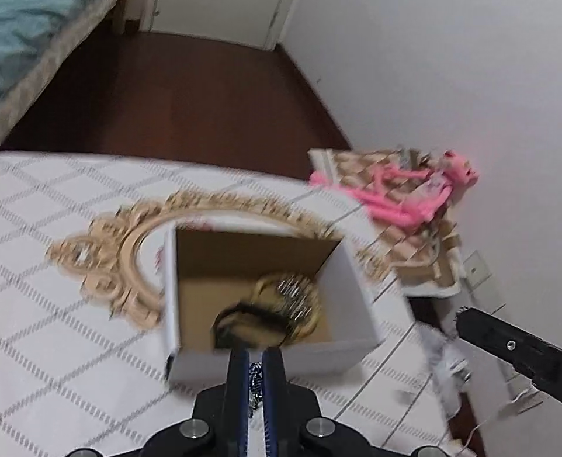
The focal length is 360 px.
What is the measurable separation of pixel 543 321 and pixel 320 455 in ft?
2.872

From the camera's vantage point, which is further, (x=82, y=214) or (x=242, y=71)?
(x=242, y=71)

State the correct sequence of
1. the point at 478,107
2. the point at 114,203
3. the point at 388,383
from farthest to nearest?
1. the point at 478,107
2. the point at 114,203
3. the point at 388,383

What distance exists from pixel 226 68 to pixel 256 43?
1.896ft

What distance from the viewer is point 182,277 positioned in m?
0.350

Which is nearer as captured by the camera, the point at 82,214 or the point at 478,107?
the point at 82,214

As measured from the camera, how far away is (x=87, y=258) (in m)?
0.326

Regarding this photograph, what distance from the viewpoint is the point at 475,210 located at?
0.901 metres

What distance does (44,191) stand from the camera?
360mm

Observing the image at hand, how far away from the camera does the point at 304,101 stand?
190.4 cm

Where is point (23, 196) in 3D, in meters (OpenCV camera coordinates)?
(-0.302, -0.046, 0.344)

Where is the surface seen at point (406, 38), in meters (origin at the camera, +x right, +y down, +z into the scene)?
(0.481, -0.719, 1.158)

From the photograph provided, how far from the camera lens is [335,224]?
50.0 centimetres

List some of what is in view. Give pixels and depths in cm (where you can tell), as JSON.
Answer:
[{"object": "dark band", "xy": [243, 316]}, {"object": "white patterned table", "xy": [27, 334], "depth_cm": 24.9}]

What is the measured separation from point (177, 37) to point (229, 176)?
82.57 inches

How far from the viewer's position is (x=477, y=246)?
34.84 inches

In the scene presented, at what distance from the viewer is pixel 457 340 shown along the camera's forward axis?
0.912 meters

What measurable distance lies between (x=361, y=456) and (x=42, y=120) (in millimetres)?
1471
